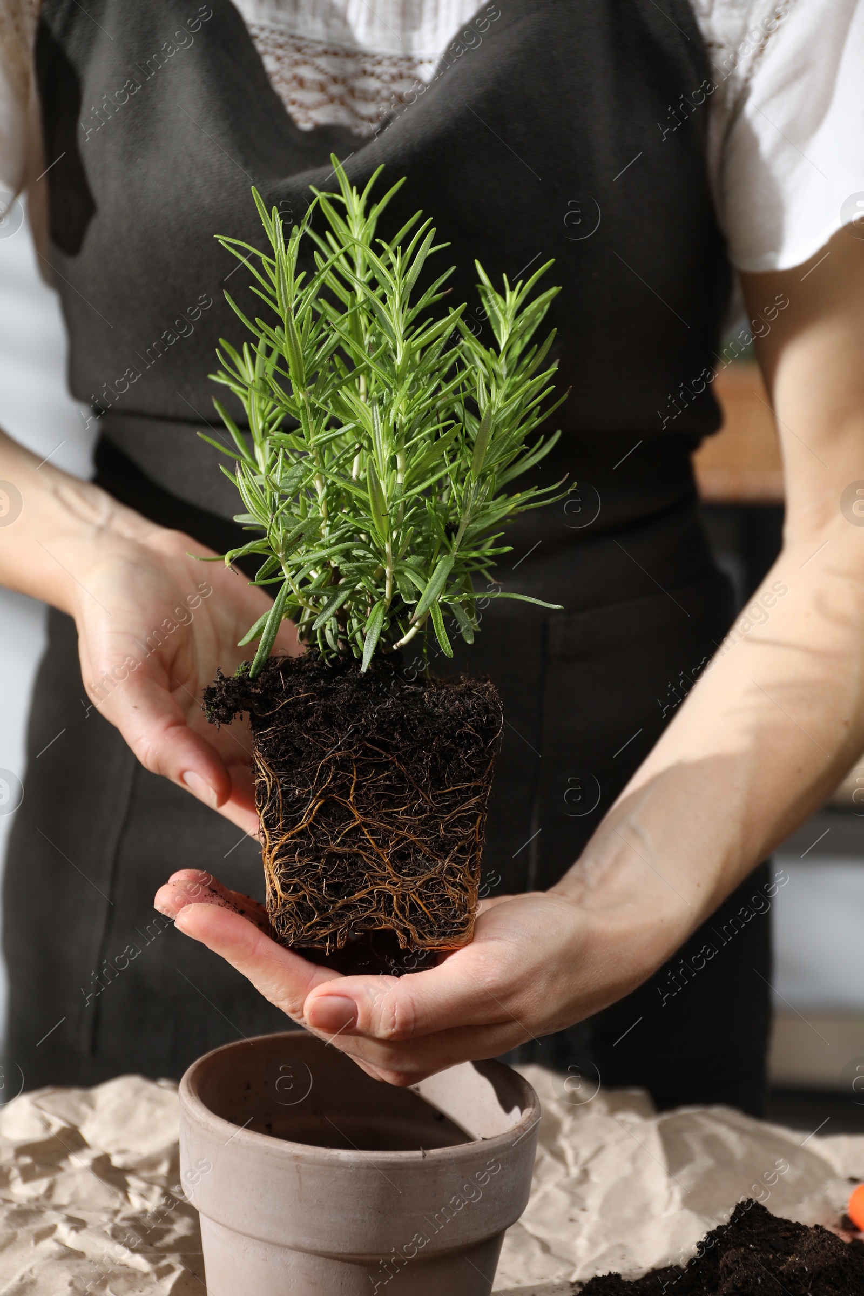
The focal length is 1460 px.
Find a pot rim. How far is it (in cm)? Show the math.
Location: (343, 1156)
Opposite edges: (180, 1107), (527, 1133)
Size in the image = sqrt((527 - 180)^2 + (1133 - 1107)^2) = 348 px
Actual size: about 11.0 cm
Distance = focal length * actual size / size in the image = 1460 * 11.0 / 348 = 46.1 cm
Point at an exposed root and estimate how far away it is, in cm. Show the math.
Location: (368, 798)
Opposite edges: (311, 653), (427, 949)
Size in the image = sqrt((427 - 311)^2 + (949 - 653)^2) = 318 px
Actual size: about 10.8 cm
Distance = focal length * actual size / size in the image = 1460 * 10.8 / 318 = 49.6 cm
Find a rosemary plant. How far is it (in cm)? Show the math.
Location: (378, 431)
Opposite edges: (375, 174), (386, 648)
Size in the image = sqrt((386 - 375)^2 + (648 - 174)^2) = 474 px
Actual size: about 16.3 cm
Distance = focal length * actual size / size in the image = 1460 * 16.3 / 474 = 50.2 cm
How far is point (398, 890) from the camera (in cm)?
49.9
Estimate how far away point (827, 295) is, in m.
0.673
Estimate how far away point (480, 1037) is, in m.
0.497
